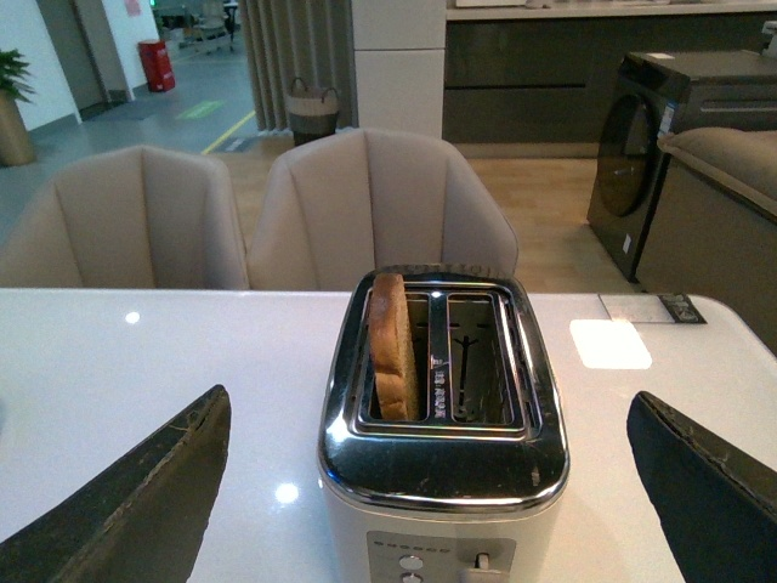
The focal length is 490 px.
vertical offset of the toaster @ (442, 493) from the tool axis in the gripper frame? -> down: 15.1 cm
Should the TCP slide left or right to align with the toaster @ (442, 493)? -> right
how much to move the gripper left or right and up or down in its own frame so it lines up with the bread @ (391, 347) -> left: 0.7 cm, then down: 11.3 cm
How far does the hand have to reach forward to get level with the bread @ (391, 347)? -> 17.5 cm
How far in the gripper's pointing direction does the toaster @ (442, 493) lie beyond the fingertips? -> 9.5 cm
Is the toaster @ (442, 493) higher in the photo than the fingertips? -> no
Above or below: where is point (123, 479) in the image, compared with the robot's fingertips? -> below
